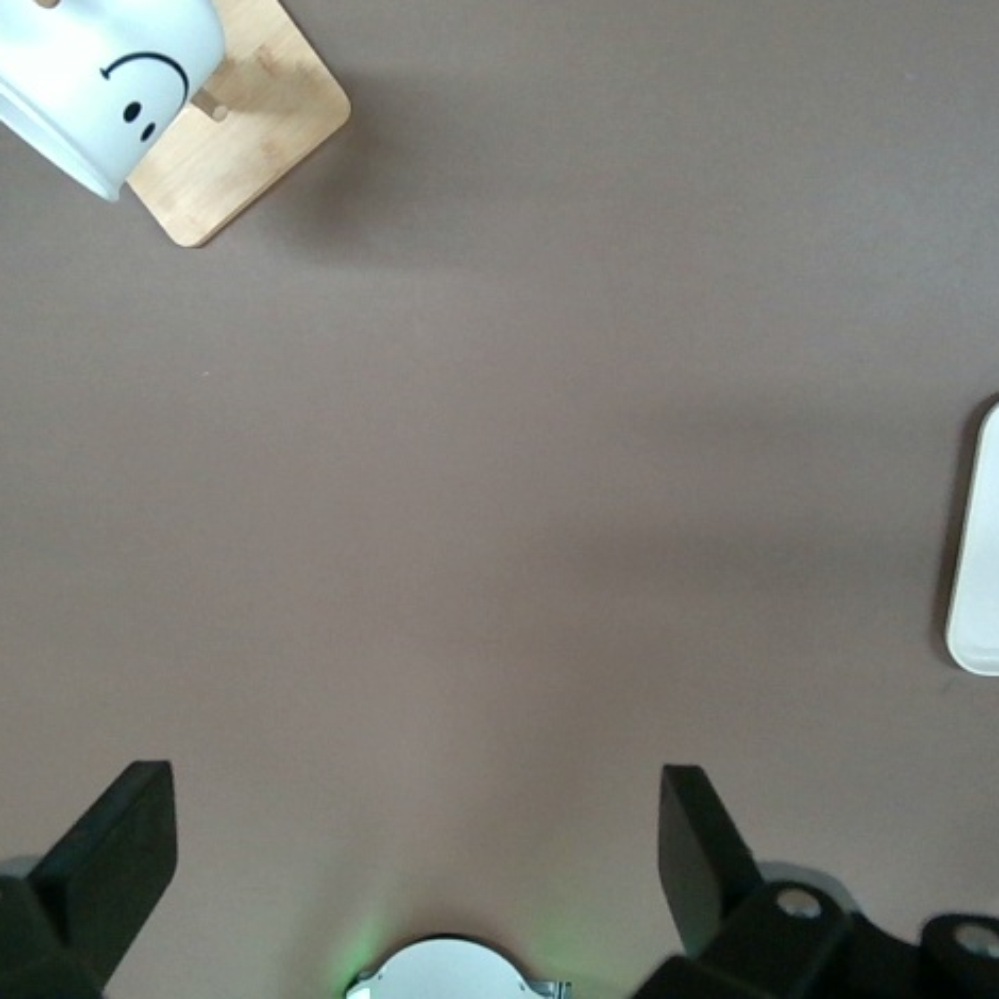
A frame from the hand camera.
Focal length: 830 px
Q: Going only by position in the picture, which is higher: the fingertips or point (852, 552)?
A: point (852, 552)
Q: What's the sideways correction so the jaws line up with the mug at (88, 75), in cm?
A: left by 13.4 centimeters
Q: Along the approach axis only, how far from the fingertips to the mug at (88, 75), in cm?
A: approximately 16.2 centimeters
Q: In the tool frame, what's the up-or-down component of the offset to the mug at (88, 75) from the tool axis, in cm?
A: up by 20.8 centimeters
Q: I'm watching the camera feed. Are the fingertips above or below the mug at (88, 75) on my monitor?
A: below
